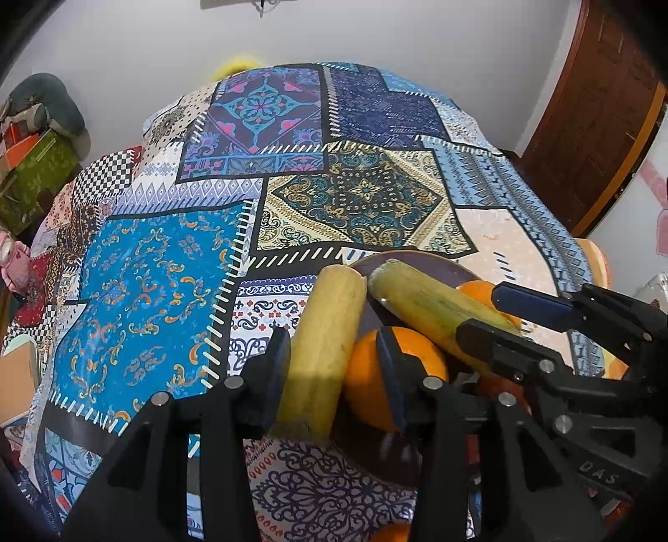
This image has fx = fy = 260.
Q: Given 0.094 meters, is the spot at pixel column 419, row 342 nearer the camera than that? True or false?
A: False
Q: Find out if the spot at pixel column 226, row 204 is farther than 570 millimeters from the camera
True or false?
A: False
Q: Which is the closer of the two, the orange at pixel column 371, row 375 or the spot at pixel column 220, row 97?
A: The orange at pixel column 371, row 375
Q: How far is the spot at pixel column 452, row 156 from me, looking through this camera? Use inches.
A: 13.6 inches
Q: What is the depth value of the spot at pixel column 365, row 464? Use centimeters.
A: 11.4 centimeters
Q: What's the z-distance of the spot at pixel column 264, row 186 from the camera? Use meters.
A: 0.289 meters
